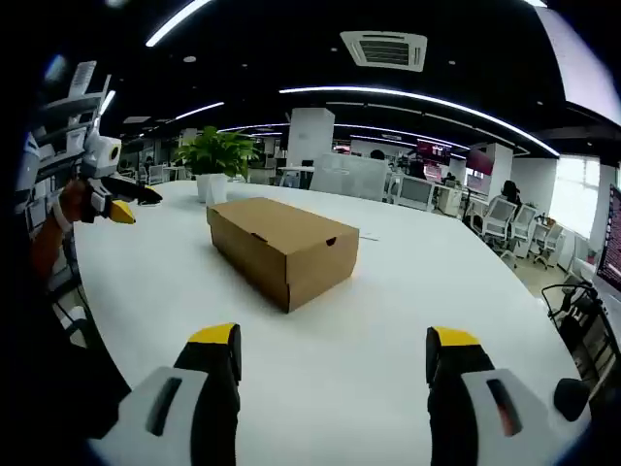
The plant seen at (x=215, y=160) vs the point at (x=397, y=389), which is nearer the lens? point at (x=397, y=389)
The point at (x=485, y=308) is how far from the camera? Measure in m. Digits only. 0.29
Tell me the distance from the viewpoint to the point at (x=298, y=177). Measure in m. Digits only. 4.27
Who's closer to the camera, the point at (x=477, y=184) or the point at (x=398, y=106)? point at (x=477, y=184)
Judging from the image, how far is the plant seen at (x=215, y=160) from the point at (x=477, y=184)? Measure in m. Digits only. 3.73
Would you say the point at (x=344, y=289) or the point at (x=445, y=112) is farther from the camera? point at (x=445, y=112)
